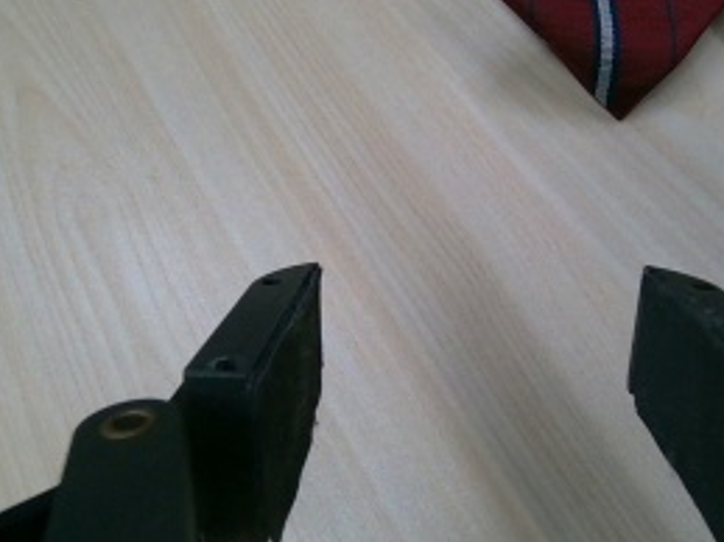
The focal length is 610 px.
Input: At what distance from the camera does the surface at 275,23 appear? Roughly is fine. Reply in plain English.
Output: That's 20cm.
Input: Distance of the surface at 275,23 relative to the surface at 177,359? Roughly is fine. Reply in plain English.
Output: roughly 11cm
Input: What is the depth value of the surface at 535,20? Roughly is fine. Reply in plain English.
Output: I'd estimate 16cm.
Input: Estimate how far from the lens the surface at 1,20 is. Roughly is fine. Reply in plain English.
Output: Its depth is about 23cm.
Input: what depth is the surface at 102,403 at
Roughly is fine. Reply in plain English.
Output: Looks like 18cm.
